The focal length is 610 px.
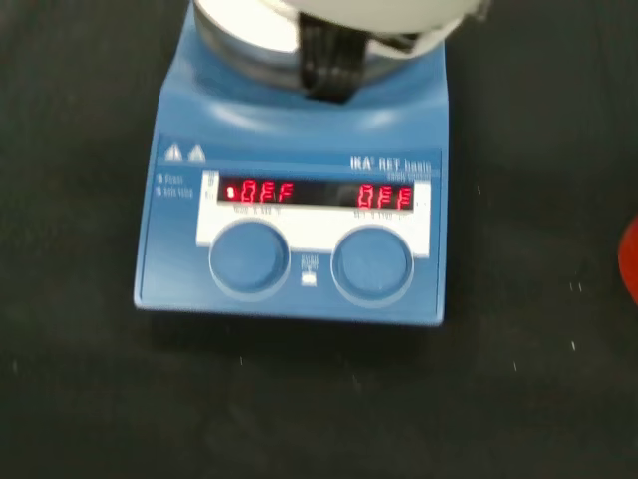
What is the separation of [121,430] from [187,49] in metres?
0.216

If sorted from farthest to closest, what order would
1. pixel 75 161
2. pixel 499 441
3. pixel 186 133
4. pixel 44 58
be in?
pixel 44 58 > pixel 75 161 > pixel 186 133 > pixel 499 441

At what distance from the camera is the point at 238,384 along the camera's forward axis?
1.031 ft

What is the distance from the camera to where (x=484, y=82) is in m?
0.419

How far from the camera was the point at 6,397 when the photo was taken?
12.27 inches

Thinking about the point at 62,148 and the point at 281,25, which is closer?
the point at 281,25

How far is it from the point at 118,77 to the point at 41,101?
5.3cm

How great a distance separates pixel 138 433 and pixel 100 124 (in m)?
0.207

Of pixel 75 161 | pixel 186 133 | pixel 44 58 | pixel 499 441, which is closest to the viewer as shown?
pixel 499 441

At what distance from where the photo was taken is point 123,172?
0.383m

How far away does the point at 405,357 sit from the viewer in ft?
1.050

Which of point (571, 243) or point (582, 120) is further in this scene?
point (582, 120)

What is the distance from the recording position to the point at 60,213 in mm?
368

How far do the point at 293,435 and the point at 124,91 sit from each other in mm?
261

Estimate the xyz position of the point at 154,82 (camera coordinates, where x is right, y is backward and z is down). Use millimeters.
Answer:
(-116, -424, -110)

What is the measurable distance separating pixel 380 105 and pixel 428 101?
2.6cm

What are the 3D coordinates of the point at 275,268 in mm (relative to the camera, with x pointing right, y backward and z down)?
(-24, -310, 15)

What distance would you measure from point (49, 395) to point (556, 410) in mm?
256

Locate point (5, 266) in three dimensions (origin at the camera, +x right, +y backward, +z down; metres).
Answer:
(-0.180, -0.350, 0.015)

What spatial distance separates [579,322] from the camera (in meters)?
0.329

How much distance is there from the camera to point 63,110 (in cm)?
41.1

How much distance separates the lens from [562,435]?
0.986 ft

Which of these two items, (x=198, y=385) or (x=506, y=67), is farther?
(x=506, y=67)
